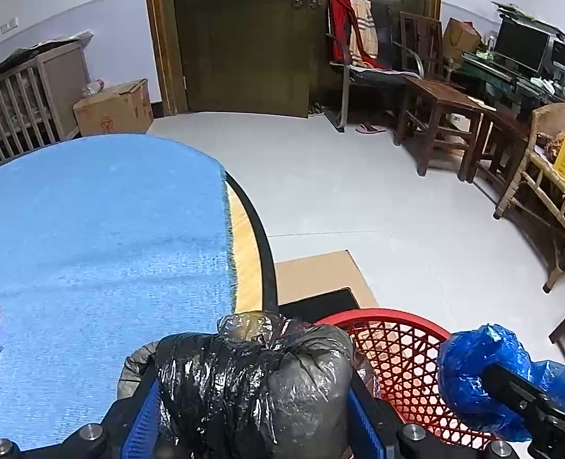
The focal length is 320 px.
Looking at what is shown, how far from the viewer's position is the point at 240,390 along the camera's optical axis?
0.089 m

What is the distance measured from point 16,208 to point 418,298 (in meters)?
1.131

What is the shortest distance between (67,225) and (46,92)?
1809mm

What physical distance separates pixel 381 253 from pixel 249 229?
3.171 feet

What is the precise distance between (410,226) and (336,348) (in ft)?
4.400

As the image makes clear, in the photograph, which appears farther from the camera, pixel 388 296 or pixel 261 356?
pixel 388 296

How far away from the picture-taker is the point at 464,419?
151 millimetres

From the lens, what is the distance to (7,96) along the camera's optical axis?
1.330 meters

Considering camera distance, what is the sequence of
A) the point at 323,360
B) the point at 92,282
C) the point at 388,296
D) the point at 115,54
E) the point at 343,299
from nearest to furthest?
the point at 323,360 → the point at 92,282 → the point at 343,299 → the point at 388,296 → the point at 115,54

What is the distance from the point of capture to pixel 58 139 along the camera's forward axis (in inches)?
65.24

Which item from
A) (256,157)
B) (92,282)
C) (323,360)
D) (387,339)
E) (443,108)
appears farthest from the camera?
(256,157)

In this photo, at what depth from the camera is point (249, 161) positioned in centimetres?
172.0

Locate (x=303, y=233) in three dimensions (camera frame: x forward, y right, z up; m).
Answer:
(1.257, 0.083, -0.017)

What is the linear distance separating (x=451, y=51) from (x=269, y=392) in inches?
109.77

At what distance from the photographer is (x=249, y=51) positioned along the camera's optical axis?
205.2 cm

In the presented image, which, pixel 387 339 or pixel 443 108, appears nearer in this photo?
pixel 387 339

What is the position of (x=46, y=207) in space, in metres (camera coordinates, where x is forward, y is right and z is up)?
(0.363, -0.329, 0.047)

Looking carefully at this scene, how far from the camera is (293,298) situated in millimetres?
460

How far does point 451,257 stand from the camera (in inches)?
46.62

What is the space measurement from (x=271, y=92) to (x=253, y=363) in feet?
7.842

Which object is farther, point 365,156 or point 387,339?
point 365,156

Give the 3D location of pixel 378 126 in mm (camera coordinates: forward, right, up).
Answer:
(2200, 707, 775)

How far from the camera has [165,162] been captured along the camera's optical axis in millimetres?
439
